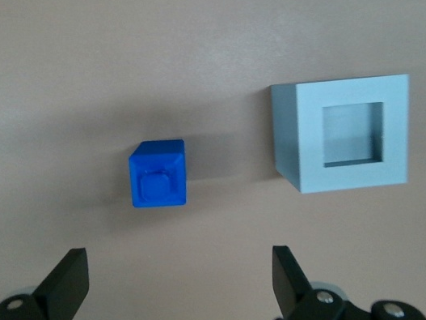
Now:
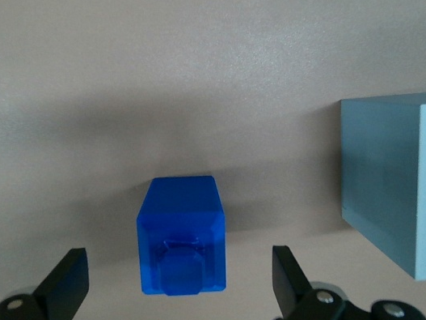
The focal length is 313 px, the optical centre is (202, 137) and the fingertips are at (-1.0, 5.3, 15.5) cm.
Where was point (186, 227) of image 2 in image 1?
[159, 162]
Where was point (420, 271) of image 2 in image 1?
[303, 187]
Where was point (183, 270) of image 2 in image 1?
[156, 185]
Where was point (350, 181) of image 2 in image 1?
[277, 141]
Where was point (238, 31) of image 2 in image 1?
[198, 38]
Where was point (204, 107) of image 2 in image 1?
[176, 91]
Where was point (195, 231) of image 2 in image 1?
[164, 164]
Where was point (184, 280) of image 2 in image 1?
[157, 192]
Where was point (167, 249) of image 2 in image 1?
[147, 173]
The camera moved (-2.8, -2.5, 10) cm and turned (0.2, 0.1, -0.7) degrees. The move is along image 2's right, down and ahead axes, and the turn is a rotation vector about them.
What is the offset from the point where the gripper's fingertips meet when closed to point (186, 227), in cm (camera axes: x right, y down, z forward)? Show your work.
Same point in image 1: (159, 162)
Lens distortion: small
With the camera's turn undone = (159, 162) rotated by (-0.2, -0.1, 0.7) degrees = (158, 163)
Shift in y = 163 - 227 = -64 px
Pixels from centre = 163 - 137 = 26 px
Depth = (focal length * move down - pixels from centre * move ahead) / shift = (313 * (-2.5) - 26 * 10) / (-64) = (-782.5 - 260) / (-64) = -1042.5 / (-64) = 16.3 cm
Right of the camera = (x - centre x) * depth / focal length = (186 - 202) * 16.3 / 313 = -0.8 cm
Down from the camera = (y - centre y) * depth / focal length = (227 - 137) * 16.3 / 313 = 4.7 cm
Offset = (right, down, depth) - fingertips = (-0.8, 4.7, 16.3) - (-1.0, 5.3, 15.5) = (0.2, -0.6, 0.8) cm
If I closed now, would that point be between the fingertips? maybe
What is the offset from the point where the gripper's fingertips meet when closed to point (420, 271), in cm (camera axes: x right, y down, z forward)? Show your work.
Same point in image 1: (303, 187)
Lens distortion: small
With the camera's turn undone = (303, 187) rotated by (-0.2, -0.1, 0.7) degrees = (302, 189)
Shift in x = 302 - 420 = -118 px
Pixels from centre = 302 - 202 = 100 px
Depth = (focal length * move right - pixels from centre * move ahead) / shift = (313 * (-2.8) - 100 * 10) / (-118) = (-876.4 - 1000) / (-118) = -1876.4 / (-118) = 15.9 cm
Right of the camera ~ 11.3 cm
Down from the camera ~ 6.9 cm
Offset = (right, down, depth) - fingertips = (11.3, 6.9, 15.9) - (-1.0, 5.3, 15.5) = (12.3, 1.6, 0.4) cm
If I closed now, would that point be between the fingertips? no
